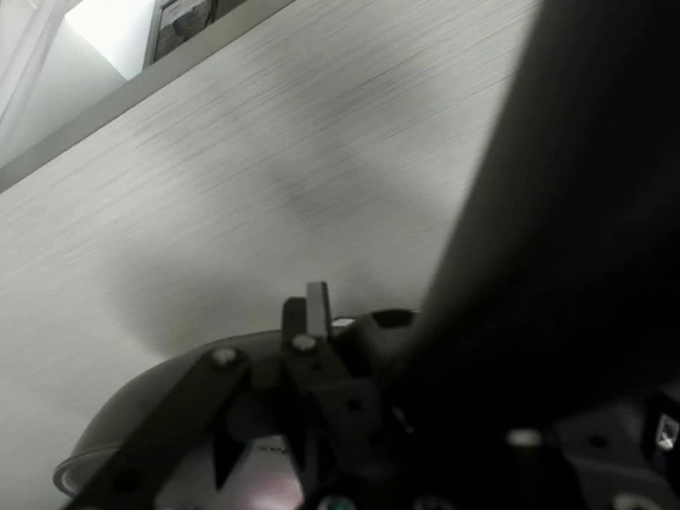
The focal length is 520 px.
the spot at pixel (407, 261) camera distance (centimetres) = 44.6
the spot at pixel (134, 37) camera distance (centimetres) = 68.4
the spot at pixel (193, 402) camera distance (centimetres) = 9.9
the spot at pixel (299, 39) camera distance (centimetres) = 28.8
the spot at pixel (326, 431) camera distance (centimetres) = 9.5
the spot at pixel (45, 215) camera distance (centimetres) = 35.1
